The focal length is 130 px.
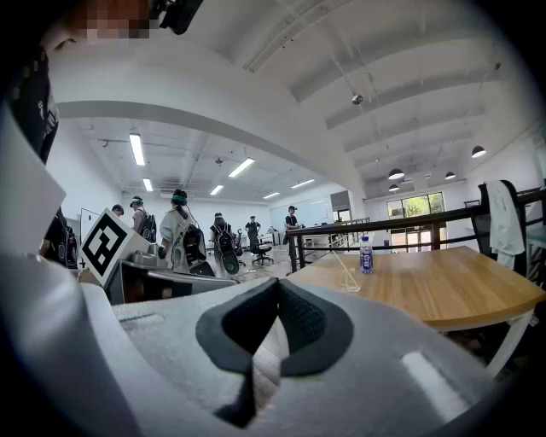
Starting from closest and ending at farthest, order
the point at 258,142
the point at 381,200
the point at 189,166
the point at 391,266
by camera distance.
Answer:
the point at 391,266, the point at 258,142, the point at 189,166, the point at 381,200

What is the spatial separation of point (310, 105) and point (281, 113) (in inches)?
56.73

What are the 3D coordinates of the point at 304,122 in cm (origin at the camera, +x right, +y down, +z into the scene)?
(60.8, -197.4, 233.6)

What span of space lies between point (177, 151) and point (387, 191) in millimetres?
9317

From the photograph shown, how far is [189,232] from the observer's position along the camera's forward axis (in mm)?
1186

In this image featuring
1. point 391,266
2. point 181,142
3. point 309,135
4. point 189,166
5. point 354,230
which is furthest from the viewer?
point 189,166

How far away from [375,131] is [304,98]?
2.882m

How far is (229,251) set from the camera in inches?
124.95

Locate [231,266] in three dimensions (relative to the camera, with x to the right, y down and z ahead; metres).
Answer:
(-1.117, 1.290, 3.110)

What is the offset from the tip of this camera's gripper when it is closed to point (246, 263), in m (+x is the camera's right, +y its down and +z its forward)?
(-0.947, 1.535, 4.087)

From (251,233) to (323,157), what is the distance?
129.52 inches

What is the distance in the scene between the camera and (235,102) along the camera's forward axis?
126.0 cm

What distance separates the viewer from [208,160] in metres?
4.170

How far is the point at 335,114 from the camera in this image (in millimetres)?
2810

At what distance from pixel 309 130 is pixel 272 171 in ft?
10.197

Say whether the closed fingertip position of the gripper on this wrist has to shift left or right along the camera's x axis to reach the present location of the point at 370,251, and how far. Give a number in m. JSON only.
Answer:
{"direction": "right", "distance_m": 0.555}

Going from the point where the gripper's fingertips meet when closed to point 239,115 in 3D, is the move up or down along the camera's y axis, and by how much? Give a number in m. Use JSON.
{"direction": "up", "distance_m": 1.266}

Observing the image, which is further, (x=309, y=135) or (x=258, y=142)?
(x=309, y=135)

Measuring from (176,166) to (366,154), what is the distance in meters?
7.332

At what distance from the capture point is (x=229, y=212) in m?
6.320

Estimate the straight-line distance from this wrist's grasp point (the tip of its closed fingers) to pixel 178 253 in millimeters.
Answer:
1372

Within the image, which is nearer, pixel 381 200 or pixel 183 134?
pixel 183 134

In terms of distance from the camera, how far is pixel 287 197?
6.477 meters

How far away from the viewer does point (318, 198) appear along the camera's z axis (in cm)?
600.7

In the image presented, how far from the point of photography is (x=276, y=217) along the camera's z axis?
6.071 m

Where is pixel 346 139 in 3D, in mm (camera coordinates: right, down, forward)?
(2457, -2643, 3731)

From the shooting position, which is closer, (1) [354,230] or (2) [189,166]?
(1) [354,230]
